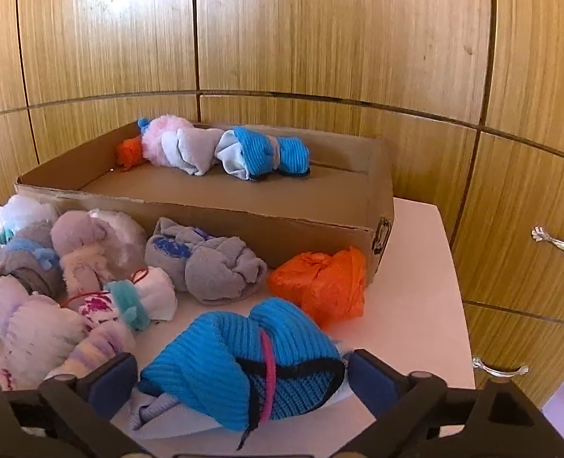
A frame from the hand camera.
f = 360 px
farther object (the spot at pixel <496, 339> | the spot at pixel <304, 82>):
The spot at pixel <496, 339>
distance from camera to the spot at pixel <49, 10>:
39.6 centimetres
farther of the spot at pixel <378, 394> and the spot at pixel <19, 96>:
The spot at pixel <19, 96>
the spot at pixel <426, 310> to the spot at pixel <49, 10> dist:
61.9 centimetres
the spot at pixel <544, 337> compared to the spot at pixel <426, 310>, nearer:
The spot at pixel <426, 310>
line length the spot at pixel <304, 82> to the spot at pixel <19, 96>:
49.1 centimetres
